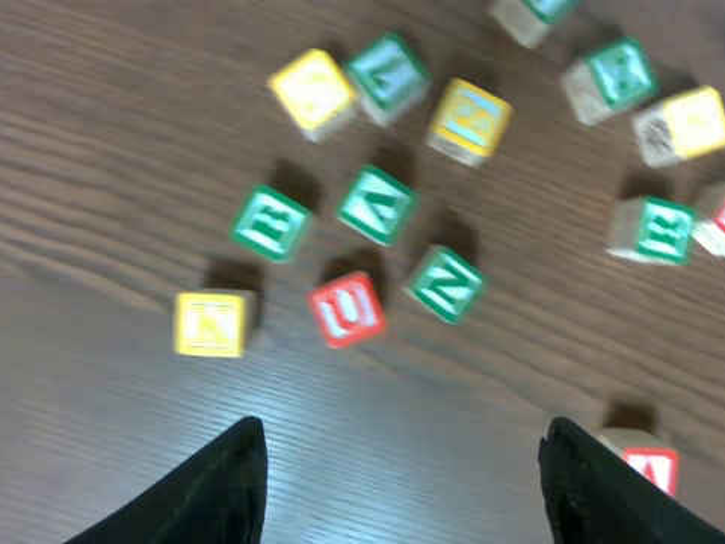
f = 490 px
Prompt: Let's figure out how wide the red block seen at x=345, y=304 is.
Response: approximately 1.2 in

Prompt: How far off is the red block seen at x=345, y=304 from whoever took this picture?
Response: approximately 9.5 in

